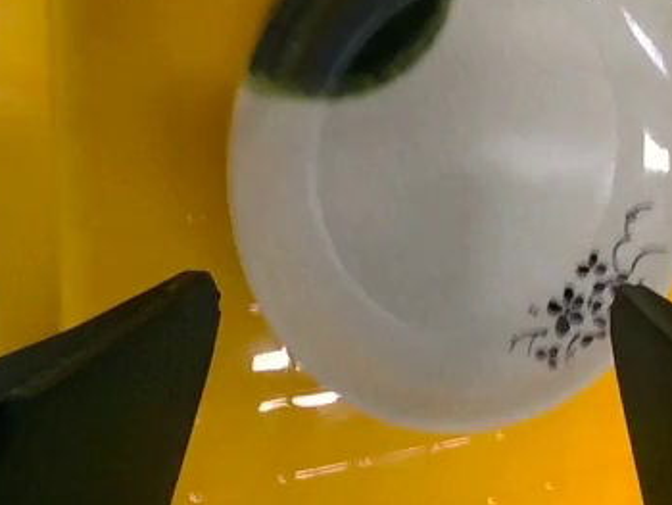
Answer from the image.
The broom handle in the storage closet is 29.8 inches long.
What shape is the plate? Round
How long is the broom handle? 29.8 inches
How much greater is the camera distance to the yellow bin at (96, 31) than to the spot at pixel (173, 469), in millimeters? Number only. 40
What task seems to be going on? The gripper seems to be picking up or placing a white plate on a yellow surface.
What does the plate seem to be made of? It seems to be made of glazed ceramic or a similar glossy material.
